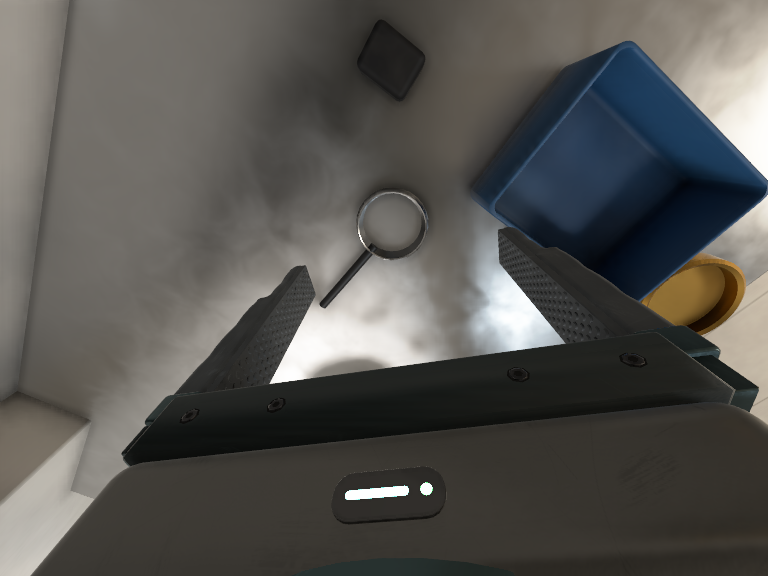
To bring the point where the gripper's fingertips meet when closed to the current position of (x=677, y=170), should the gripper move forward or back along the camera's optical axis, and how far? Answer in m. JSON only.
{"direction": "forward", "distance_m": 0.097}

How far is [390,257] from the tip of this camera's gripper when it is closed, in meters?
0.15

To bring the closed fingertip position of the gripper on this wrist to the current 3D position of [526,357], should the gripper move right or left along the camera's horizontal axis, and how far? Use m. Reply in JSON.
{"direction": "right", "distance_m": 0.022}

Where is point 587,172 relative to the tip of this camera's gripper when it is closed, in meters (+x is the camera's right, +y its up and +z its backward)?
(0.196, 0.101, -0.103)

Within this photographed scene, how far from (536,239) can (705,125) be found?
0.15 m

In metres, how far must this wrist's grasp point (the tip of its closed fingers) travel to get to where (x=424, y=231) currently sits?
0.14

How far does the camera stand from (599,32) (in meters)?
0.26

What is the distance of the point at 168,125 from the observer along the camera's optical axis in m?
0.31

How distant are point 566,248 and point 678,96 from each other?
158 mm

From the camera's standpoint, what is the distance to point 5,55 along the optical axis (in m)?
0.25

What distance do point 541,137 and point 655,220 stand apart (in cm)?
18.8

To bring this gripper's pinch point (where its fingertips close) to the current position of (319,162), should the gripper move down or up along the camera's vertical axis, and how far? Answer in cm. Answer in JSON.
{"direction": "up", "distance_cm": 11.5}

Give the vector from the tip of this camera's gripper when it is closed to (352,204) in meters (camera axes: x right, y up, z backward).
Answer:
(-0.047, 0.076, -0.130)

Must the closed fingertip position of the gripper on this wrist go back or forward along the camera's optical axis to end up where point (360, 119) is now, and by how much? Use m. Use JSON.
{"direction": "forward", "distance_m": 0.093}

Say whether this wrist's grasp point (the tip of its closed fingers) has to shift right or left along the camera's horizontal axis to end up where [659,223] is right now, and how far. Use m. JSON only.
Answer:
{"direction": "right", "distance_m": 0.270}

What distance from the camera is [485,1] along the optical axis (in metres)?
0.26

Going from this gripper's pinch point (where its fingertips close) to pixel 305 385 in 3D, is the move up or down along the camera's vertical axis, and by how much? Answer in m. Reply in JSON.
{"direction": "down", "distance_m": 0.042}

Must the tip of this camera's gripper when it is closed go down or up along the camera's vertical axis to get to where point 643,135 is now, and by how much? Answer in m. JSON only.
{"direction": "up", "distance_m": 0.129}

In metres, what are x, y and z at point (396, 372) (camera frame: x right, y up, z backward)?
(0.003, -0.022, -0.078)

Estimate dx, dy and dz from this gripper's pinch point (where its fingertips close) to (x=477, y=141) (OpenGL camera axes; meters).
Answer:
(0.082, 0.131, -0.098)
